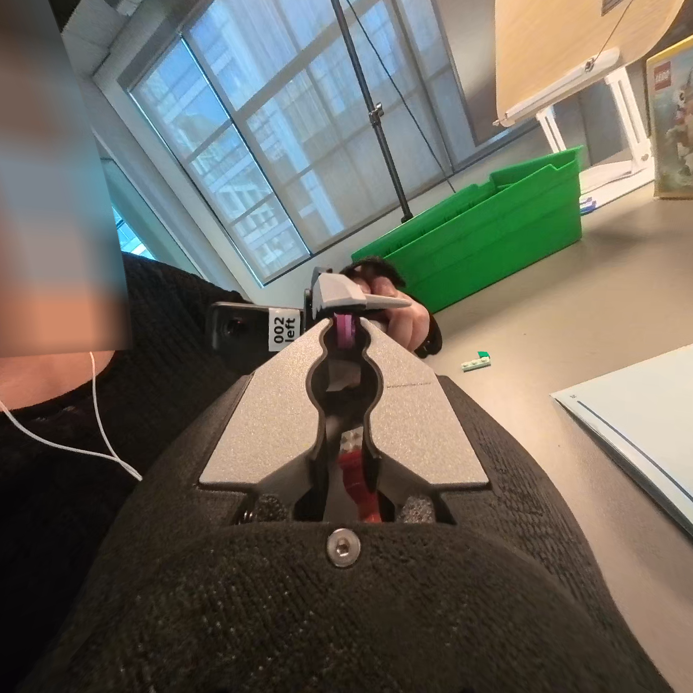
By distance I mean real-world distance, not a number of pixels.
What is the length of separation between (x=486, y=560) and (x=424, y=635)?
15 mm

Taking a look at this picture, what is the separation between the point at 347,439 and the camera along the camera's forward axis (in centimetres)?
17.0

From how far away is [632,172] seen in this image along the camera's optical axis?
426 mm

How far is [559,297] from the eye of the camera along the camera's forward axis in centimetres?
28.5

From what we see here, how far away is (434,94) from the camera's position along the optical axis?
2.296 meters

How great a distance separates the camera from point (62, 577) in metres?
0.191

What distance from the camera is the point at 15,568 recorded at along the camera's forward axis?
18.0 centimetres

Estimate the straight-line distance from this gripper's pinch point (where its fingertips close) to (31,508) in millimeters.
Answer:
246

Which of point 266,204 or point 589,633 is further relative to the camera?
point 266,204

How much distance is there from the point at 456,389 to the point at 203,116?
3623 mm

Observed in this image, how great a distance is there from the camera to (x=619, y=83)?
1.241 feet

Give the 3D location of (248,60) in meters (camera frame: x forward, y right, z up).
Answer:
(2.413, -0.813, 2.371)

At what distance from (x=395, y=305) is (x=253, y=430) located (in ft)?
0.376

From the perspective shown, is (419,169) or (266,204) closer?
(419,169)

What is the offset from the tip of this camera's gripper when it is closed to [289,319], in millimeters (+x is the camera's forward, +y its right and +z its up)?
(113, -52, 11)

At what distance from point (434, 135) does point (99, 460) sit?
3.010 m

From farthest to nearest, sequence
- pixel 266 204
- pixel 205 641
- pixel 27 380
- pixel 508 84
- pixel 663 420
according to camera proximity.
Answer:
pixel 266 204 → pixel 508 84 → pixel 27 380 → pixel 663 420 → pixel 205 641

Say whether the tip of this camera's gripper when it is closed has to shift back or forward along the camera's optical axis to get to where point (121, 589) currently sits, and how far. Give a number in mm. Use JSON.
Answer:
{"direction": "back", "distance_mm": 105}

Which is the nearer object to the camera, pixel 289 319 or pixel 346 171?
pixel 289 319

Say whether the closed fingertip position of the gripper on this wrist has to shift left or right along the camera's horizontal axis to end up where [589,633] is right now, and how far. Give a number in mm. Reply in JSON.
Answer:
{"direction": "right", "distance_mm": 35}

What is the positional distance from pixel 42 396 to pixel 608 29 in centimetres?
69.9

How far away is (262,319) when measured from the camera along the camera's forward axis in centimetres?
25.3

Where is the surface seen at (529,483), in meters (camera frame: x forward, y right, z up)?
(0.064, 0.040, -0.030)

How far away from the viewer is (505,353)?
10.20 inches

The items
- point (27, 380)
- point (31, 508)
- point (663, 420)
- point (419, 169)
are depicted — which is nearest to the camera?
point (663, 420)

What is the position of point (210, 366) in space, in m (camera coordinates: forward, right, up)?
(0.338, -0.159, -0.023)

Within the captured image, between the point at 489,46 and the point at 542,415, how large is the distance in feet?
4.979
